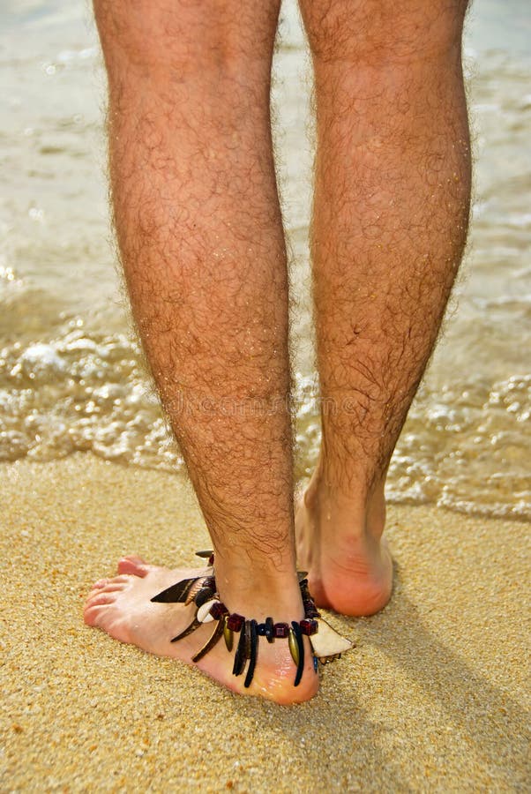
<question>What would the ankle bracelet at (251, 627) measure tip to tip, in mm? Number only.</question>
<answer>170</answer>
